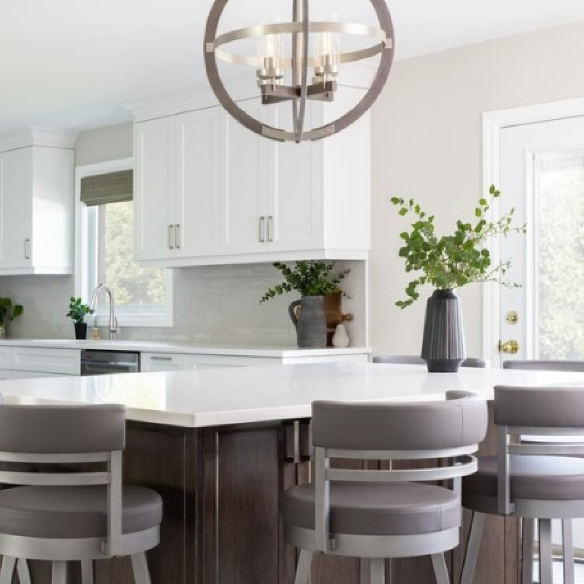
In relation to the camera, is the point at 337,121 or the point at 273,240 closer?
the point at 337,121

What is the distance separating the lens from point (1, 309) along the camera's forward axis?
8.19 meters

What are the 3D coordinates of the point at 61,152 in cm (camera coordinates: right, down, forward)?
(-171, -103, 762)

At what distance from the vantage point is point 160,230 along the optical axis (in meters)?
6.34

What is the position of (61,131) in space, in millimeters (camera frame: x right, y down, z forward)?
(-1690, -1175, 7565)

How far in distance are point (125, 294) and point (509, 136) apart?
3.30 metres

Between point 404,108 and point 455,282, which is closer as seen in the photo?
point 455,282

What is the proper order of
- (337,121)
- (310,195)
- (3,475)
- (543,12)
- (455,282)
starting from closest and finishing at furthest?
(3,475) → (337,121) → (455,282) → (543,12) → (310,195)

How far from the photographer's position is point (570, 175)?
16.0ft

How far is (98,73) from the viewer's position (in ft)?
18.8

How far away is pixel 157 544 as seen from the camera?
2.53 metres

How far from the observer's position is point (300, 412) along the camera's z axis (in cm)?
251

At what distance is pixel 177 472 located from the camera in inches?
101

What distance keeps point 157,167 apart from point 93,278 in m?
1.59

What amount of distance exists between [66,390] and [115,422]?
688 mm

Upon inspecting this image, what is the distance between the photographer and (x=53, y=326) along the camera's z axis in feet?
26.0

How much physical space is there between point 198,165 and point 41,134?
196cm

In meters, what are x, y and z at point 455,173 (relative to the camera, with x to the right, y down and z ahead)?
(0.83, -0.60, 5.28)

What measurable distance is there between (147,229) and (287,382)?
3489 millimetres

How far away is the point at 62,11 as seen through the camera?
4550mm

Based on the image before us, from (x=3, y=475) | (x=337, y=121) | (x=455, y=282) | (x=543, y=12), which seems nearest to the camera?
(x=3, y=475)

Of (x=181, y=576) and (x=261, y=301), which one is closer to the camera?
(x=181, y=576)

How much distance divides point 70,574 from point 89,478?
778 millimetres
